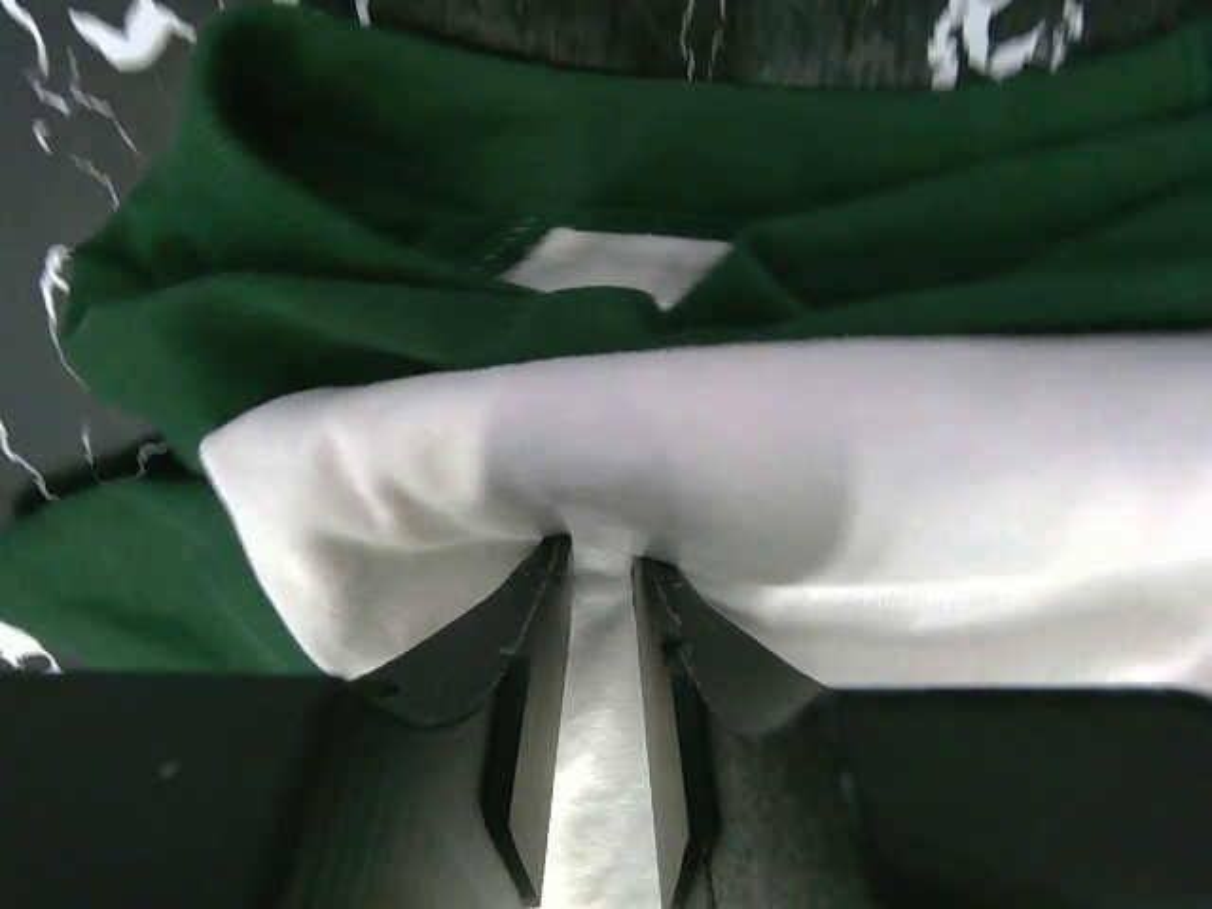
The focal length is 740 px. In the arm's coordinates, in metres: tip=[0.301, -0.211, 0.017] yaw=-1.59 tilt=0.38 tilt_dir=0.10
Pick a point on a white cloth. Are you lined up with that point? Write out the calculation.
White cloth: pixel (911, 512)
Going straight down, the gripper lands at: (599, 557)
Error right in the picture ≈ 0.056 m
Error up in the picture ≈ 0.020 m
Picture right, in the arm's axes = (cos(yaw), sin(yaw)) = (cos(-1.59), sin(-1.59)) = (-0.019, -1.000)
Picture up, in the arm's axes = (-sin(yaw), cos(yaw)) = (1.000, -0.019)
Move = error right · picture right + error up · picture up = 0.056 · (-0.019, -1.000) + 0.020 · (1.000, -0.019) = (0.019, -0.056) m
Goal = tip + move = (0.301, -0.211) + (0.019, -0.056) = (0.320, -0.267) m
Distance to move = √(0.019² + (-0.056)²) = 0.059 m
Lined up (within 0.02 m)? 0.059 ≥ 0.02, so no
